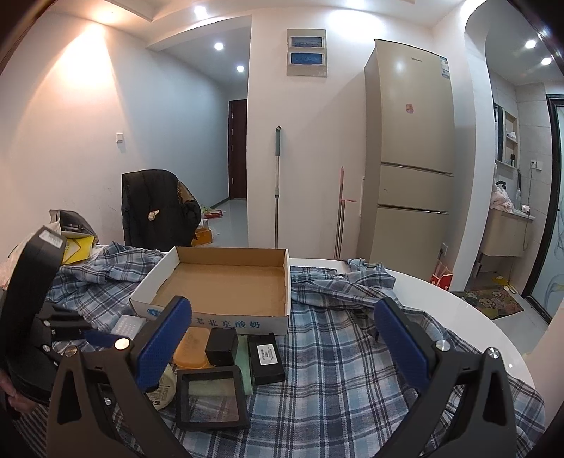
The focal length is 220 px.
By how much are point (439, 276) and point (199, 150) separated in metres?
3.541

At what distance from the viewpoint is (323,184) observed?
5.414 feet

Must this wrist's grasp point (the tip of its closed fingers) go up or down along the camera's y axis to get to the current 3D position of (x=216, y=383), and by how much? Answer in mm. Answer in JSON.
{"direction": "down", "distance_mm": 122}

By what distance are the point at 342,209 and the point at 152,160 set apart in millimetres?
2140

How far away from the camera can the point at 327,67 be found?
131.1 cm

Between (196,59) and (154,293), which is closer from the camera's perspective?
(154,293)

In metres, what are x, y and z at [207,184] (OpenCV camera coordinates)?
(-1.286, -0.887, 3.544)

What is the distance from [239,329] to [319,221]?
5.082 ft

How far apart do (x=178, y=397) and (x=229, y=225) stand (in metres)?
2.912

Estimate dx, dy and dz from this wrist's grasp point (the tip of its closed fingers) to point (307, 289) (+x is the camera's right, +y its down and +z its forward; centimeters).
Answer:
(4.4, 5.5, 22.5)

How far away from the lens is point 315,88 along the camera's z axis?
1.403m

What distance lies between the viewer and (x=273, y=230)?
1.846m

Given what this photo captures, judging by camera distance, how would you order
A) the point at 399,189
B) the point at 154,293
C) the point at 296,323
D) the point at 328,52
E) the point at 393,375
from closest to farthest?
the point at 393,375 < the point at 296,323 < the point at 154,293 < the point at 399,189 < the point at 328,52

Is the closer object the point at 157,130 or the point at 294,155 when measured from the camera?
the point at 294,155

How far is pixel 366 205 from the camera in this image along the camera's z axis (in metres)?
1.474

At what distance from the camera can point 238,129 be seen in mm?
4057

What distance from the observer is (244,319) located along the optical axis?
10.18 inches

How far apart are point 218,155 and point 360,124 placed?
3.093 m

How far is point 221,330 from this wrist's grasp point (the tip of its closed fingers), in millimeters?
151

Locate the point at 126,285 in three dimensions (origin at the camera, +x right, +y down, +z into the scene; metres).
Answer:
(-0.319, 0.103, 0.355)

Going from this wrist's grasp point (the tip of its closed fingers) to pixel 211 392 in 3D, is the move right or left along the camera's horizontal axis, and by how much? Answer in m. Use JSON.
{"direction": "left", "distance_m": 0.074}

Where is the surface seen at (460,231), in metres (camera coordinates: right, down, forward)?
(1.333, -0.026, 1.199)

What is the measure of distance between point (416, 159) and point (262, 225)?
1304 millimetres

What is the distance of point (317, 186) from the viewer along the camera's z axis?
1.663m

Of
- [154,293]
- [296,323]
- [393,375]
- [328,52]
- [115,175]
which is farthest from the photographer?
[115,175]

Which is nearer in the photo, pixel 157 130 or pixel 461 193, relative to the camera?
pixel 461 193

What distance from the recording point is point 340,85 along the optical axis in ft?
4.448
